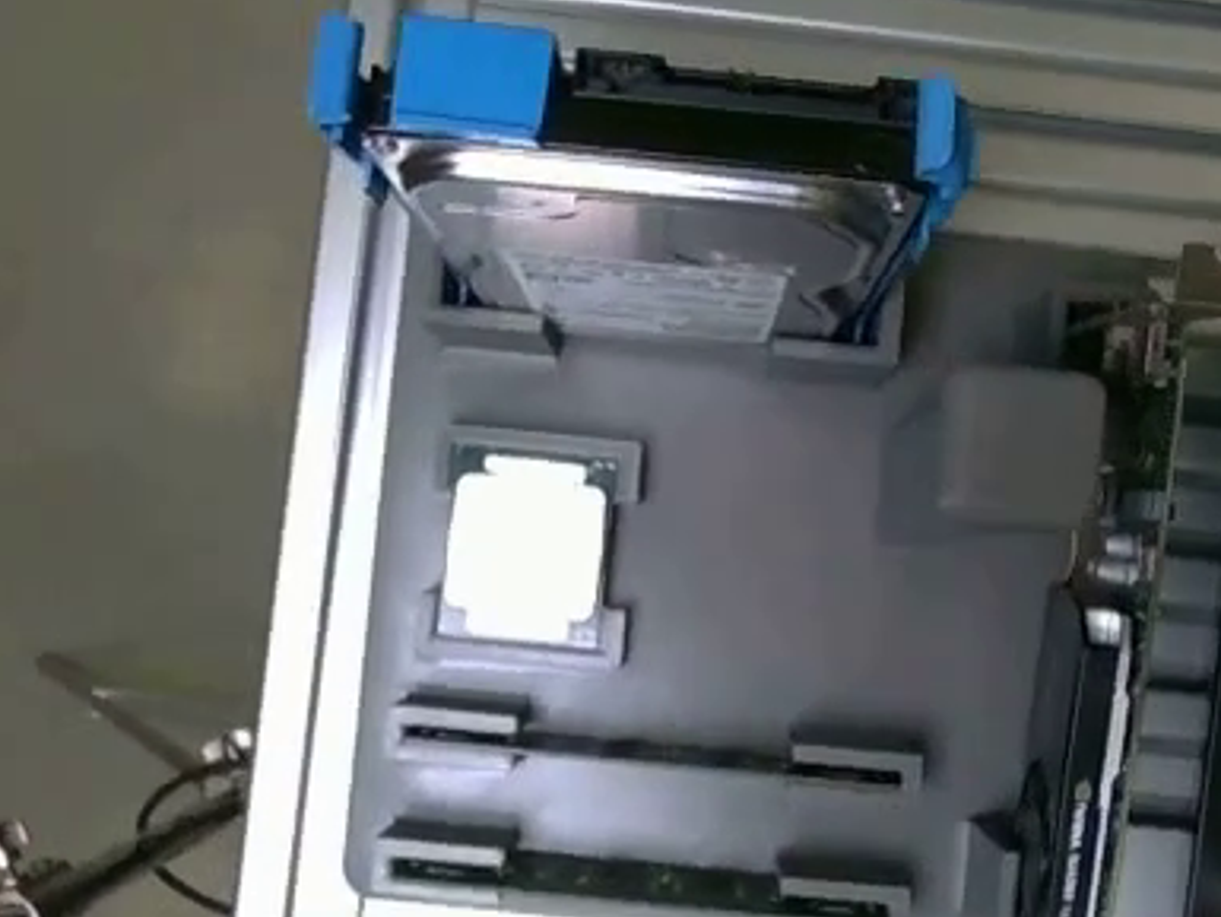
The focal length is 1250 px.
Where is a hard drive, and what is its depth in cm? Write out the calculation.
Location: (607, 195)
Edges: (361, 156), (933, 229)
Size in the image = √((933 − 361)² + (229 − 156)²) = 577 px
Physical size ≈ 10.8 cm
Distance from the camera = focal length × physical size / size in the image = 1250 × 10.8 / 577 = 23.4 cm
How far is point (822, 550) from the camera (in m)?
0.361
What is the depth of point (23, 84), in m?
1.248
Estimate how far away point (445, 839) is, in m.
0.339
